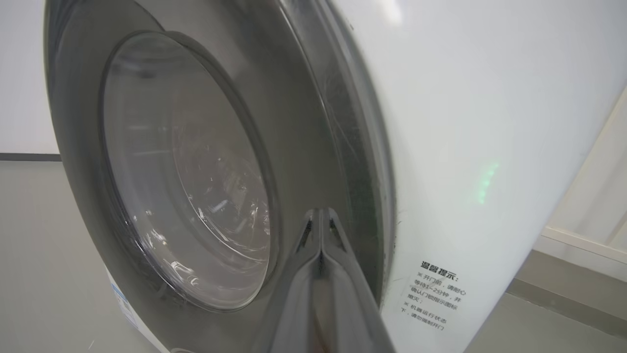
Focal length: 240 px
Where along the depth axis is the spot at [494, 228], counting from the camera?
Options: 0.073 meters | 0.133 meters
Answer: 0.133 meters
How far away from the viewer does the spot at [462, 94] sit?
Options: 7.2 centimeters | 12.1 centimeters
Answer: 12.1 centimeters
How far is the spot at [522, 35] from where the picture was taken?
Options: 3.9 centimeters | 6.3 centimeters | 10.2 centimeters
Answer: 10.2 centimeters
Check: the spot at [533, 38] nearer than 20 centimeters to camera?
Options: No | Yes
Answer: Yes
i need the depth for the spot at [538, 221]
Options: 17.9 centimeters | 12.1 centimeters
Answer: 12.1 centimeters
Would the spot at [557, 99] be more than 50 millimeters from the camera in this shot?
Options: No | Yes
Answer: Yes
